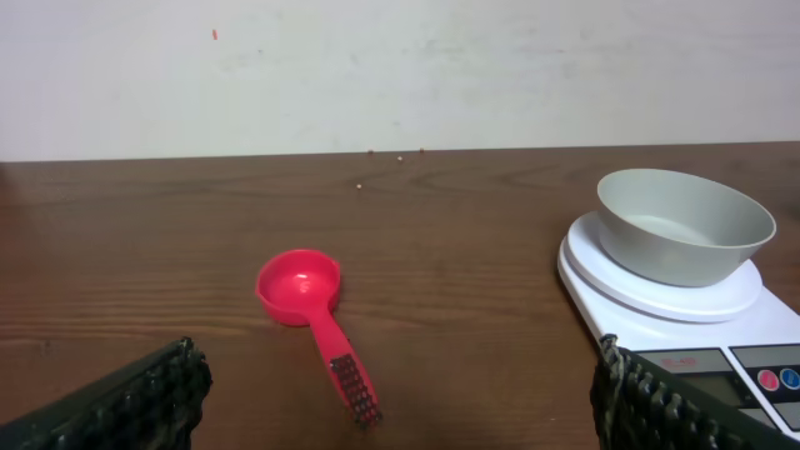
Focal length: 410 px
end effector tip to the bowl at (684, 226) distance: 36.0 centimetres
left or right from the gripper to the scoop at (298, 283): Left
measured fingertip distance to the scale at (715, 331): 29.1 centimetres
axial distance tip to the scoop at (298, 283): 21.6 centimetres
